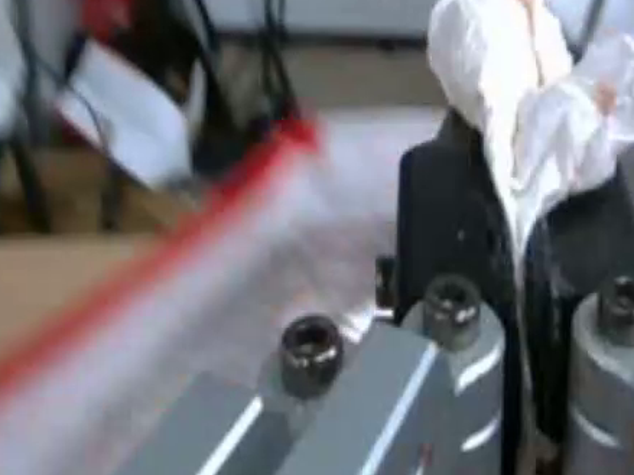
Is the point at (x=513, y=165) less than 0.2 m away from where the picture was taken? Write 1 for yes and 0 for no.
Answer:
1
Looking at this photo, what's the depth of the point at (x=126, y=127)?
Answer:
Approximately 1.84 m.
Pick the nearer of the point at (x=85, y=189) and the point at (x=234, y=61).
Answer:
Looks like the point at (x=85, y=189).
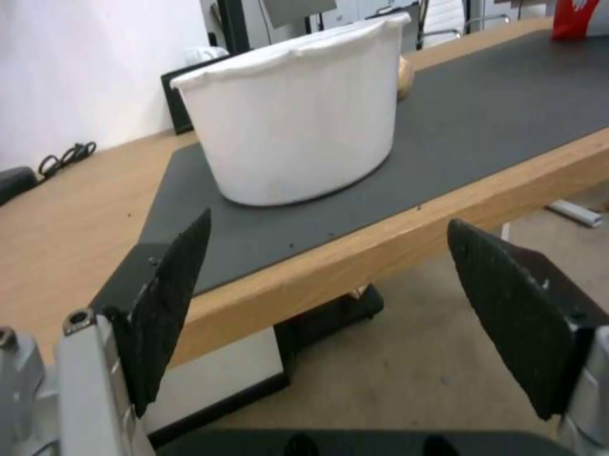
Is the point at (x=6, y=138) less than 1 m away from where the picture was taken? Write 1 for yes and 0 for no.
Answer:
1
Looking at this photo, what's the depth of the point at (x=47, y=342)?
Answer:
Approximately 0.20 m.
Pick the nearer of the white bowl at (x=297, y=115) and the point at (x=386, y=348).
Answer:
Looks like the white bowl at (x=297, y=115).
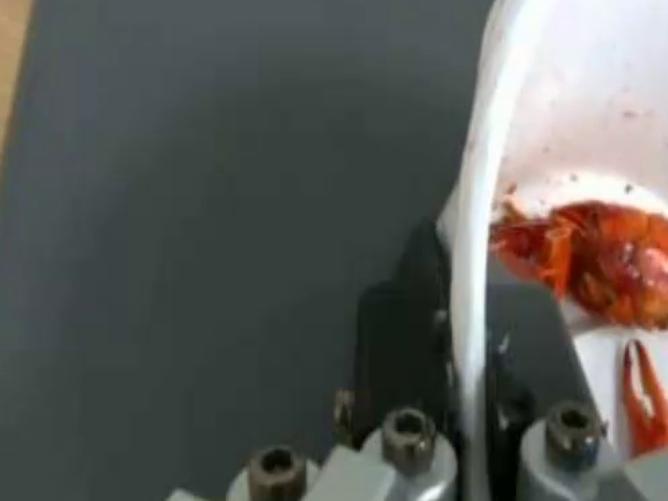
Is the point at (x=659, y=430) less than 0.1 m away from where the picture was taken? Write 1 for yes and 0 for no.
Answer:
0
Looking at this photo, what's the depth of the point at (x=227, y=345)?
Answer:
Approximately 0.19 m.
